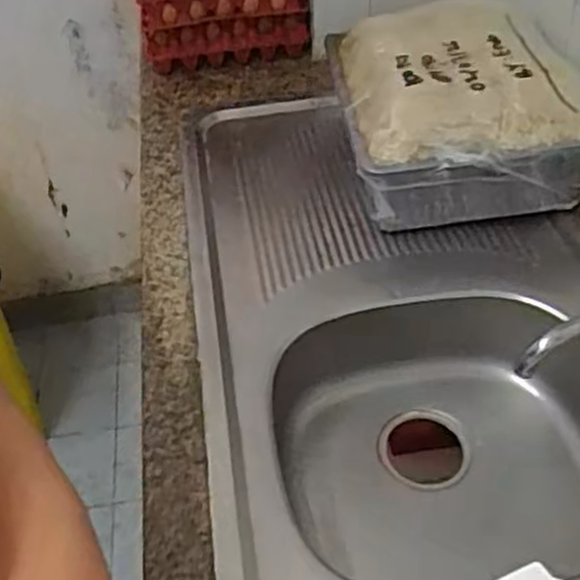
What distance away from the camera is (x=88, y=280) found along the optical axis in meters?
1.961

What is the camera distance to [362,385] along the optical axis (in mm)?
940

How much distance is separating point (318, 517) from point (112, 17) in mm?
1150

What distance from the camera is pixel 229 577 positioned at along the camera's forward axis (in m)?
0.680

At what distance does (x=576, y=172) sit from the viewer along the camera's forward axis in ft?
2.884

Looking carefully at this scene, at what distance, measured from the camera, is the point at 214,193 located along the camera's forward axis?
3.622 feet

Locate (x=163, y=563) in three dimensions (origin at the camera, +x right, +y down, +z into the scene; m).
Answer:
(-0.111, 0.237, 0.675)

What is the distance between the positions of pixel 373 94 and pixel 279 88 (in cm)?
32.5

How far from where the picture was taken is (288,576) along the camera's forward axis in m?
0.673

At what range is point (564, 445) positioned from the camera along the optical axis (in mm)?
878

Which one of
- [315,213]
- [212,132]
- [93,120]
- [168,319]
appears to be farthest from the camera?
[93,120]

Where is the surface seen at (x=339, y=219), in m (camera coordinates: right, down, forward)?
(0.066, -0.095, 1.011)

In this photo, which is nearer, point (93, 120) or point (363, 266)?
point (363, 266)

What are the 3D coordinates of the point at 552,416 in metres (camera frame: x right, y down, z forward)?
(0.301, 0.143, 0.894)

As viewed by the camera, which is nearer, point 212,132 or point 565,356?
point 565,356

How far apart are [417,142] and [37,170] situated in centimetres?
114.3

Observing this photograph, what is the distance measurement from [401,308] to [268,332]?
159 millimetres

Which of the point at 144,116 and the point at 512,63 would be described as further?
the point at 144,116

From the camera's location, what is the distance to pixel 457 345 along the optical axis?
3.023 feet

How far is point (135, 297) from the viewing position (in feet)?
6.417

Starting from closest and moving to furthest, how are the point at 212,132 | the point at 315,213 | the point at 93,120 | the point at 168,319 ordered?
the point at 168,319 → the point at 315,213 → the point at 212,132 → the point at 93,120

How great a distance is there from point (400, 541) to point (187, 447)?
25.9 cm

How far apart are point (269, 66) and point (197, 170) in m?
0.302
